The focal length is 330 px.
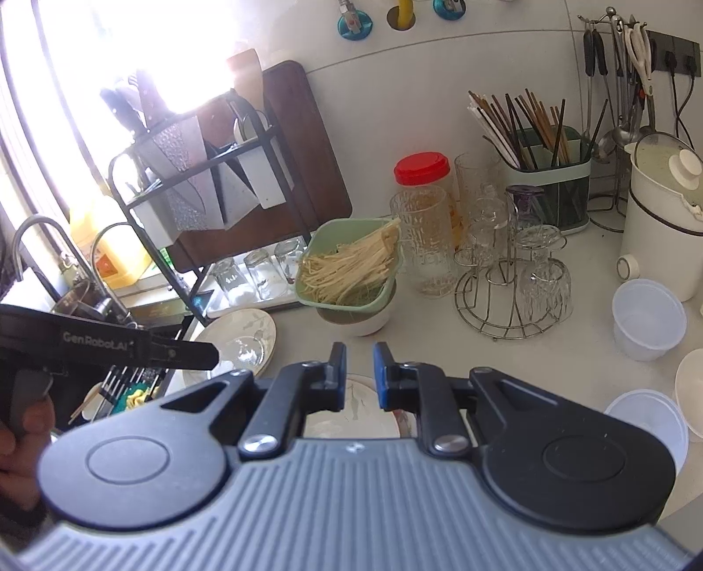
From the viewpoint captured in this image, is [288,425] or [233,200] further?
[233,200]

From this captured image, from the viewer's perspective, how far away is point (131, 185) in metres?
0.43

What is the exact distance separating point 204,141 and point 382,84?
297 millimetres

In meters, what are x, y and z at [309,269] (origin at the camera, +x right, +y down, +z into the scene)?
(-0.066, -0.004, 0.444)

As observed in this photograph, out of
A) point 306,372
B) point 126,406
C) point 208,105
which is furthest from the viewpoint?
point 126,406

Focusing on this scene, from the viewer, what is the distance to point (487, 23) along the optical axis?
38.2 cm

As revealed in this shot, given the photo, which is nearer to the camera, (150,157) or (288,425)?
(288,425)

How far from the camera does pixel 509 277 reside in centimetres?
46.5

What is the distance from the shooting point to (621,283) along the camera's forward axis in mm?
376

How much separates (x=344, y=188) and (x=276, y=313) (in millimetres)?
252

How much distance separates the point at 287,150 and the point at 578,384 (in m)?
0.52

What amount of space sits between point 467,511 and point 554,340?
0.41m

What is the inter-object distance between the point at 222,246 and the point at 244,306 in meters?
0.13

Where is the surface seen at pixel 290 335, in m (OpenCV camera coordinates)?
(-0.109, 0.105, 0.518)

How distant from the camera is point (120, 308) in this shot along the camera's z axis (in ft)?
2.39

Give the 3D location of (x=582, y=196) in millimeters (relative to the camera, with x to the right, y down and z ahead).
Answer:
(395, -131, 457)

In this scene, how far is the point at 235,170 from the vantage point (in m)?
0.43

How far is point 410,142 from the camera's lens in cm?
52.8

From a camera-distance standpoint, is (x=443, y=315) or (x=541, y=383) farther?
(x=443, y=315)

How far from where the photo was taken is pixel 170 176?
1.384 feet

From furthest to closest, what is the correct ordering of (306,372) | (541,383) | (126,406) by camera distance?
(126,406) → (541,383) → (306,372)

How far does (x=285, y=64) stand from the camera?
440 millimetres

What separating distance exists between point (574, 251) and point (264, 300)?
1.839ft
